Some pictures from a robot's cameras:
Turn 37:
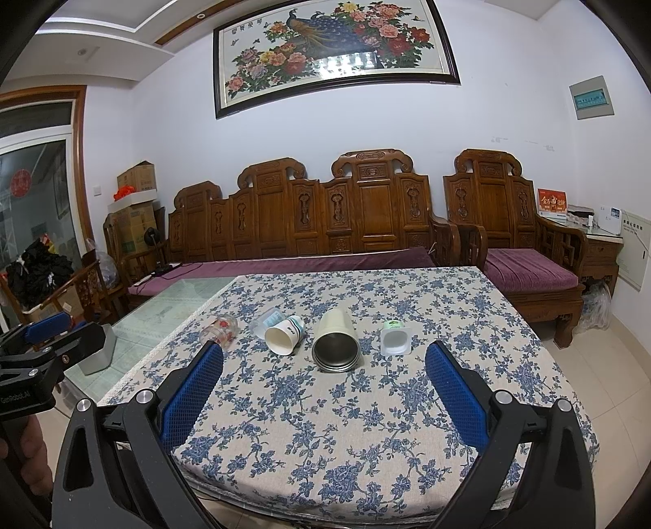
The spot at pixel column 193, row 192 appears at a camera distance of 72in.
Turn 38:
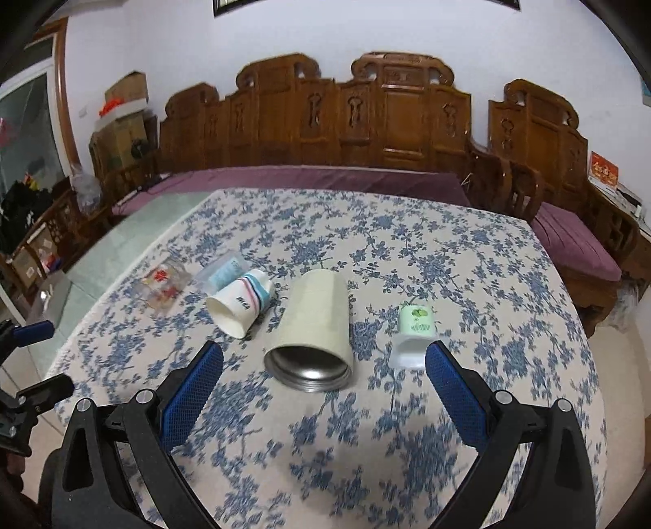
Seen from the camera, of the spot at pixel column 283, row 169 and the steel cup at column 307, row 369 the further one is the spot at pixel column 283, row 169.
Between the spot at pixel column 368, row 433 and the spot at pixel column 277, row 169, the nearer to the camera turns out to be the spot at pixel column 368, row 433.
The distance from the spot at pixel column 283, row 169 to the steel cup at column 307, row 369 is 47in.
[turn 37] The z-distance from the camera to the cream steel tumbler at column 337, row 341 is 19in.
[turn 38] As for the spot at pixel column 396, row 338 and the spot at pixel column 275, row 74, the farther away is the spot at pixel column 275, row 74.
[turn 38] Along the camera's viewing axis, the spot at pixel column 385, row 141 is 44in out.
